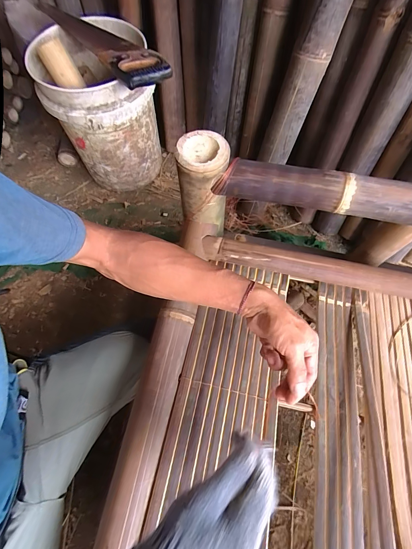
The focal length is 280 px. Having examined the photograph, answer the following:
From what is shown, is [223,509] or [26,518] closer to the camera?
[223,509]

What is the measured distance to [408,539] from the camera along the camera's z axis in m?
0.351

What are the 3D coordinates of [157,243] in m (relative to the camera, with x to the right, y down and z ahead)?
(-0.065, -0.042, 0.380)

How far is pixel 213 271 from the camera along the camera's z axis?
36.6cm

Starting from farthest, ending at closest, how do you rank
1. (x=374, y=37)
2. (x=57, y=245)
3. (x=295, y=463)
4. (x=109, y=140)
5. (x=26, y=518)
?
(x=109, y=140) → (x=295, y=463) → (x=374, y=37) → (x=26, y=518) → (x=57, y=245)

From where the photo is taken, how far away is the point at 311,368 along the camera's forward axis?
0.352m

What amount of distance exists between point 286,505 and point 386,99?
0.916 meters

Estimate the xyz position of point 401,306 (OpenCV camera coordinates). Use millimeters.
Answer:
(345, 57, 502)

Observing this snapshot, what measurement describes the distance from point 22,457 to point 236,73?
900 millimetres

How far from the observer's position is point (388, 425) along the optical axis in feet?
1.349

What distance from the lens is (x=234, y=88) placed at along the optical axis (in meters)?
0.746

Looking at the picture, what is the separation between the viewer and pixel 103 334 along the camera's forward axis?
53.1 centimetres

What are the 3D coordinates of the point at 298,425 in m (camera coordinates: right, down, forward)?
(0.229, 0.376, 0.706)

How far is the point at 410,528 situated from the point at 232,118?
35.29 inches

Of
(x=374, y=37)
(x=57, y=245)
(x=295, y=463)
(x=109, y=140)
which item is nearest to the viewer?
(x=57, y=245)

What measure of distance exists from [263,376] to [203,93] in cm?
74.4

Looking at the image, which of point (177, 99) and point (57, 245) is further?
point (177, 99)

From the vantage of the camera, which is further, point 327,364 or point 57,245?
point 327,364

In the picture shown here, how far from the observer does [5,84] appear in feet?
3.393

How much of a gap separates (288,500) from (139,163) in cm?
98.2

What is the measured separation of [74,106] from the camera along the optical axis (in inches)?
26.76

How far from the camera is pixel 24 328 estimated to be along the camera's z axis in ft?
2.616

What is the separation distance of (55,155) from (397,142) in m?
1.104
